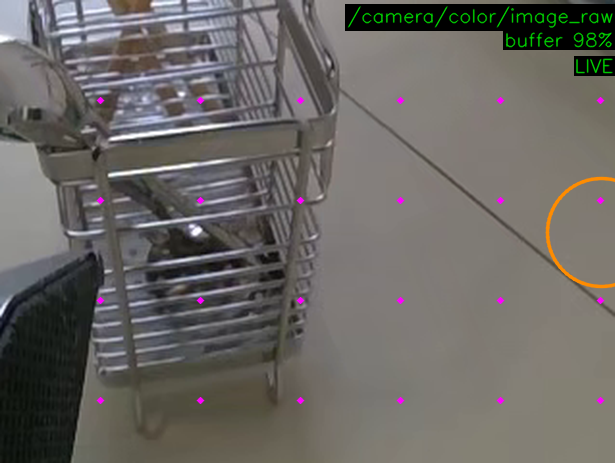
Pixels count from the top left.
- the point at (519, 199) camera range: 0.387 m
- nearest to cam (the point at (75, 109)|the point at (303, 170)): the point at (75, 109)
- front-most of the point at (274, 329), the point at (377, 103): the point at (274, 329)
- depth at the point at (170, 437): 0.287 m
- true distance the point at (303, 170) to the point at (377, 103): 0.221 m
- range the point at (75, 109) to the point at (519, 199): 0.261 m
